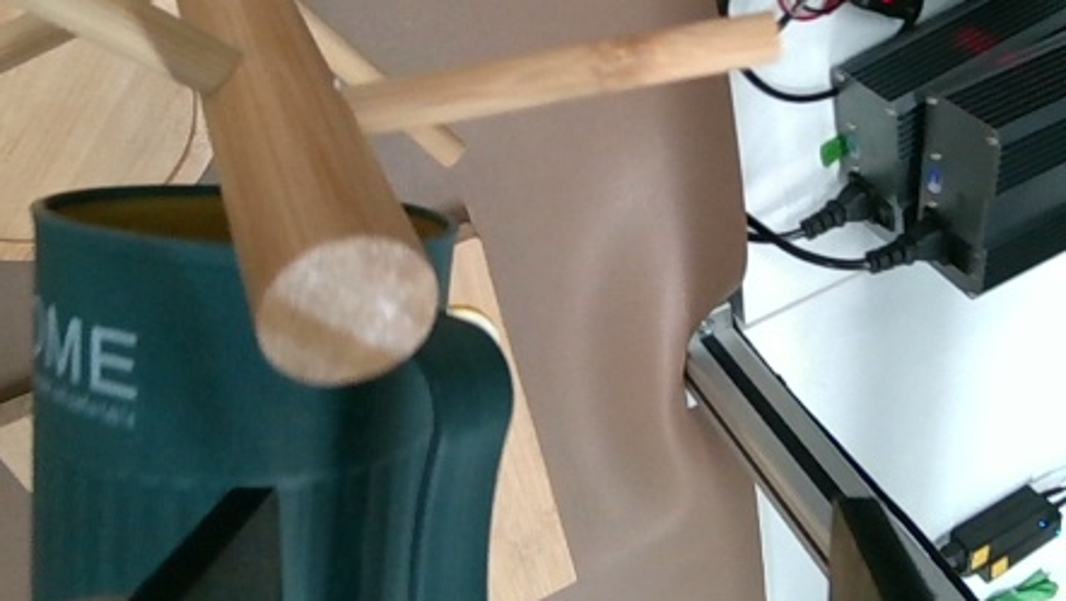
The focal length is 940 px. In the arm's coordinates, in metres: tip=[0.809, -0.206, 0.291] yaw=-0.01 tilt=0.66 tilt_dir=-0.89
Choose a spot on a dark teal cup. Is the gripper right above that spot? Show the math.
Dark teal cup: pixel (165, 411)
Spot straight below the gripper: (269, 1)
Error right in the picture: about -0.053 m
Error up in the picture: about 0.033 m, after correcting for the viewing angle (in raw pixels, the point is below the landing spot)
Picture right, in the arm's axes = (cos(yaw), sin(yaw)) = (cos(-0.01), sin(-0.01)) = (1.000, -0.010)
Picture up, in the arm's axes = (-sin(yaw), cos(yaw)) = (0.010, 1.000)
Move = error right * picture right + error up * picture up = -0.053 * (1.000, -0.010) + 0.033 * (0.010, 1.000) = (-0.053, 0.034) m
Goal = tip + move = (0.809, -0.206) + (-0.053, 0.034) = (0.756, -0.172) m
Distance to move = sqrt((-0.053)^2 + 0.034^2) = 0.063 m
Lined up (within 0.02 m)? 0.063 >= 0.02, so no
